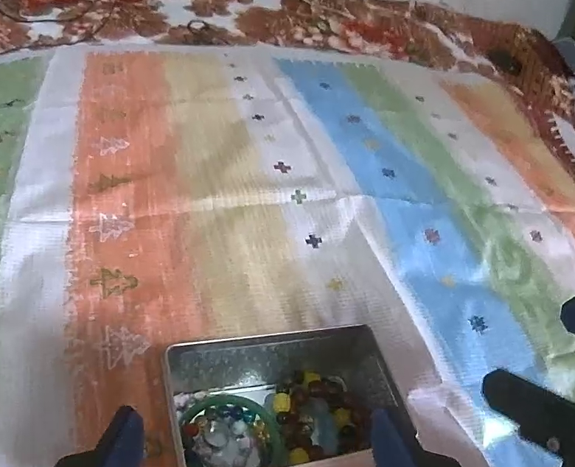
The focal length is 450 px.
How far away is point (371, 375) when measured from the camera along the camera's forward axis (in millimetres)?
296

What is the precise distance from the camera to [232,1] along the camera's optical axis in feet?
2.877

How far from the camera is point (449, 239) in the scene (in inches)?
19.44

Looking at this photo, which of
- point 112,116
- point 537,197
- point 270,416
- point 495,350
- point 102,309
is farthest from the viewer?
point 537,197

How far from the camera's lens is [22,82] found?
0.565m

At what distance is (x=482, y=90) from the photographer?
892mm

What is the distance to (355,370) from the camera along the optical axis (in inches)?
12.30

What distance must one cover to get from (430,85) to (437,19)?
355mm

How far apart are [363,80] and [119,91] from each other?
1.376 ft

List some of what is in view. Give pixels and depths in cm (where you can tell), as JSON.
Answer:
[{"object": "metal tin", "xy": [275, 406], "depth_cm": 29.8}, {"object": "green bangle", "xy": [231, 410]}, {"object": "striped cloth", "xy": [131, 229], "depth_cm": 40.9}]

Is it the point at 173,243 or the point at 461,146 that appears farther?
the point at 461,146

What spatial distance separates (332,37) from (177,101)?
1.471 feet

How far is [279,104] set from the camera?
632 millimetres

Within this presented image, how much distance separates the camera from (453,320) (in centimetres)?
40.8

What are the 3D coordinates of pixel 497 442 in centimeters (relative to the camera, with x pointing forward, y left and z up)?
(31.9, -18.0, -16.6)

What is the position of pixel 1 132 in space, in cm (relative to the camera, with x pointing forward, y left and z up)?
(47.6, 34.9, 13.9)

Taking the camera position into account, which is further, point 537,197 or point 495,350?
point 537,197

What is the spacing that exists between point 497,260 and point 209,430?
381 mm
